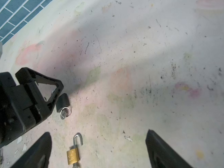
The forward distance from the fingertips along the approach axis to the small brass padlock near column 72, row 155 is 6 cm.
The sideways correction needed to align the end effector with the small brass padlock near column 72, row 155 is 4 cm to the left.
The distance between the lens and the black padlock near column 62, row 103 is 25 cm.
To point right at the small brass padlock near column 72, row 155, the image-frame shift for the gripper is down.
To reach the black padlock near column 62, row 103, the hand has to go left.
